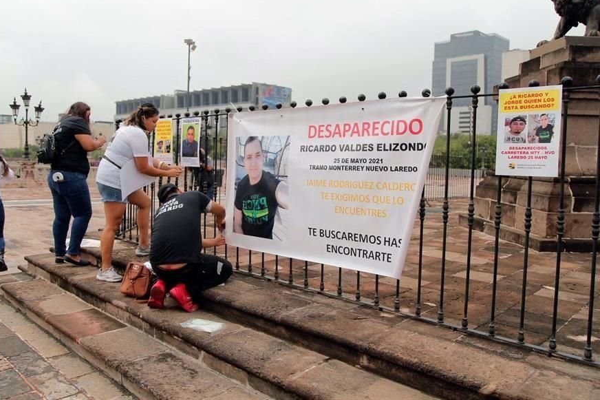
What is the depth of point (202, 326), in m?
3.529
